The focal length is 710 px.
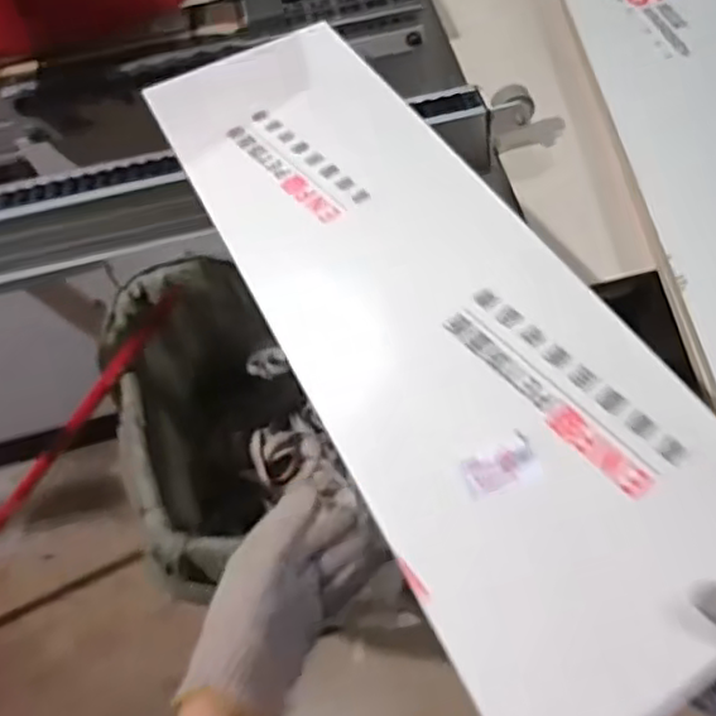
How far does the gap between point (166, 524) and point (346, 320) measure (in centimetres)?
49.1

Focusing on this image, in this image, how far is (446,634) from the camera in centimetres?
46.7

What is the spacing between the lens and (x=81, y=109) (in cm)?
100.3

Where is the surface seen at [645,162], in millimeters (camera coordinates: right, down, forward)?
(348, -236, 799)

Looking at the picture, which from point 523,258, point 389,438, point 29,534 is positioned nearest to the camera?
point 389,438

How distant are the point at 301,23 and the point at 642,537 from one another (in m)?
0.786

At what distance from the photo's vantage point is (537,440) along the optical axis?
524mm

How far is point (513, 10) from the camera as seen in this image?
1003 mm

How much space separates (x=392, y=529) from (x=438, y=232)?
0.277 meters

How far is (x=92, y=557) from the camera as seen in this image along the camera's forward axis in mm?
1622

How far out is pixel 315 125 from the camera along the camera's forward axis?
0.773 m

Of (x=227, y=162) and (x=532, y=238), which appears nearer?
(x=532, y=238)

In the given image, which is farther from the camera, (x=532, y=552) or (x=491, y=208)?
(x=491, y=208)

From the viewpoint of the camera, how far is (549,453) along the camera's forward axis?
1.693 ft

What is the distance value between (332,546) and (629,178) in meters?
0.500

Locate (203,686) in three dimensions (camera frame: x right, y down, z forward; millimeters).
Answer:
(-83, 181, 443)

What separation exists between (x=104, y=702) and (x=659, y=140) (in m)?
1.408

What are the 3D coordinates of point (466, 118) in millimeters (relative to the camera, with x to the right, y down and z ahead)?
(125, -274, 771)

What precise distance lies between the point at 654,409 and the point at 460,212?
258mm

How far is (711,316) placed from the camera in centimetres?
76.5

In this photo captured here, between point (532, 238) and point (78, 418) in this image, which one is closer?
point (532, 238)

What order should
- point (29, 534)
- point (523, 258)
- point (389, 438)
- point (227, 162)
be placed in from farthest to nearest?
point (29, 534) → point (227, 162) → point (523, 258) → point (389, 438)

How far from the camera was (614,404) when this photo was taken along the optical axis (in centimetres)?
52.6
